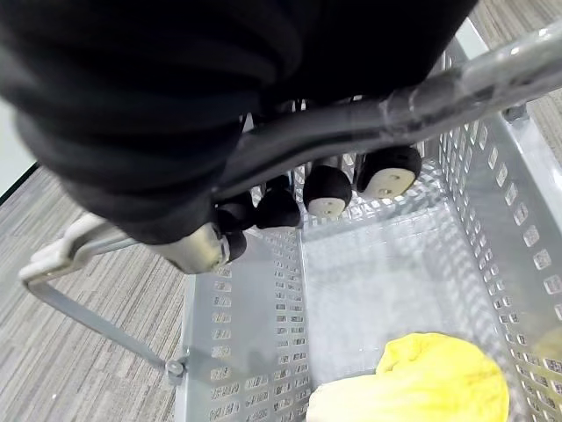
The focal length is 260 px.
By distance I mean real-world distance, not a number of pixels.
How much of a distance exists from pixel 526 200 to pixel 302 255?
0.294 m

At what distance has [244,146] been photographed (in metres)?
0.074

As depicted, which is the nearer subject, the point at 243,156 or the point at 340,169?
the point at 243,156

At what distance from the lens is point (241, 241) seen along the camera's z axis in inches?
4.63

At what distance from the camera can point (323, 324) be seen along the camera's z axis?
1.183 ft

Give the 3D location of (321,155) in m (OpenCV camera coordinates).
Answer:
(0.013, -0.018, 0.074)

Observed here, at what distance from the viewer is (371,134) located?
68 millimetres

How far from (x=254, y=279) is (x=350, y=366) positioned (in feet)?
0.557

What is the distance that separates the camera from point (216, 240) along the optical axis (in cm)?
9.3

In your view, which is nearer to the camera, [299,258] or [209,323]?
[209,323]

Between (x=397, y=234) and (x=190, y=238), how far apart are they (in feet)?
1.131

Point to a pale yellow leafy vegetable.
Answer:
(431,386)

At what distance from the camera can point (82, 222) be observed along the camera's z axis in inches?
4.29

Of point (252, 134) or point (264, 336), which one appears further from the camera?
point (264, 336)

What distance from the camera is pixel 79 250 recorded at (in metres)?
0.114

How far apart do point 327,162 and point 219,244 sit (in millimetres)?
52

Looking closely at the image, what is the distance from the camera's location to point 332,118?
0.068 meters

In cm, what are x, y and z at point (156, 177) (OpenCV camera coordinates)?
(-2.5, -0.9, 5.6)
